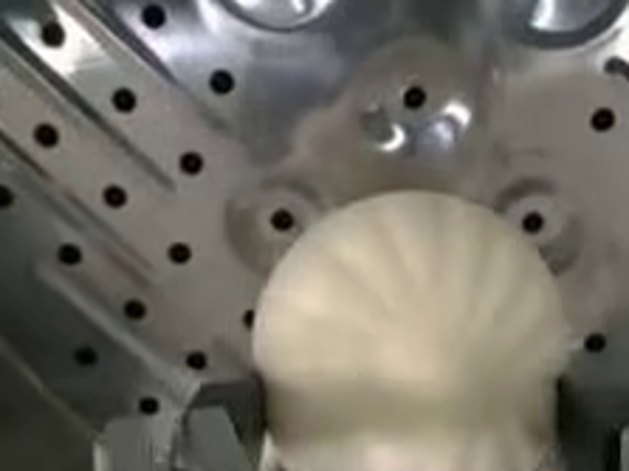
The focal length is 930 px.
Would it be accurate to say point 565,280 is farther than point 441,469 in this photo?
Yes

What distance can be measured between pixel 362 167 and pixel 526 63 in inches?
2.09

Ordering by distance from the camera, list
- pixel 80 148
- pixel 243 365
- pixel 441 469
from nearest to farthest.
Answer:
pixel 441 469
pixel 80 148
pixel 243 365

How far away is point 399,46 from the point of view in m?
0.244

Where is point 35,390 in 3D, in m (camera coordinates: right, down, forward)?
(-0.084, 0.046, 0.287)

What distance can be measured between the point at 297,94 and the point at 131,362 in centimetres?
9.8

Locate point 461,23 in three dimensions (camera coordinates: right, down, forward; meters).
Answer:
(0.039, -0.056, 0.241)

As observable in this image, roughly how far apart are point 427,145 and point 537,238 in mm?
43

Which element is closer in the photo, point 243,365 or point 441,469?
point 441,469

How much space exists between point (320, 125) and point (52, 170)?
7.6cm

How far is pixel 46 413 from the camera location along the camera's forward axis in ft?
0.937

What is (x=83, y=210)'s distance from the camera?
0.874 feet

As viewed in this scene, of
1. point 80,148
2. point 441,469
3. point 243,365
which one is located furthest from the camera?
point 243,365

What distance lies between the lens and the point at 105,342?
0.283 meters

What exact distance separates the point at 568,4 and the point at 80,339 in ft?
0.562

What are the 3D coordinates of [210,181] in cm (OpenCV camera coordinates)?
(-2.9, -1.5, 26.1)

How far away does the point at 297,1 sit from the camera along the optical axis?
0.788ft

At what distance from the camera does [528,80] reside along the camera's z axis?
246 millimetres

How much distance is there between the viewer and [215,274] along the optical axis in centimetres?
27.3

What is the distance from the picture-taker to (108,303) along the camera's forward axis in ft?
0.912

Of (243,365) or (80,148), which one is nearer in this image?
(80,148)

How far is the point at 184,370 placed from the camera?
0.938 feet

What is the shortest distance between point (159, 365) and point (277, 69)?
0.099 m
